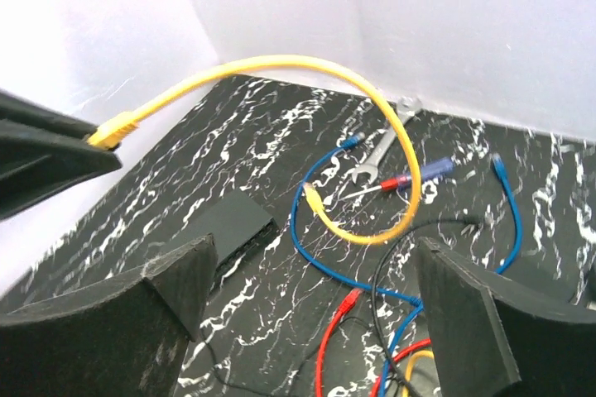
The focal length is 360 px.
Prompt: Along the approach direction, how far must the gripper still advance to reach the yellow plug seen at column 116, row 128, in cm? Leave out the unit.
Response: 9.3

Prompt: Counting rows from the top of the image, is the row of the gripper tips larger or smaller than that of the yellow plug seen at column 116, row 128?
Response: Larger.

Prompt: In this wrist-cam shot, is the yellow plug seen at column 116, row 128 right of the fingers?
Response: No.

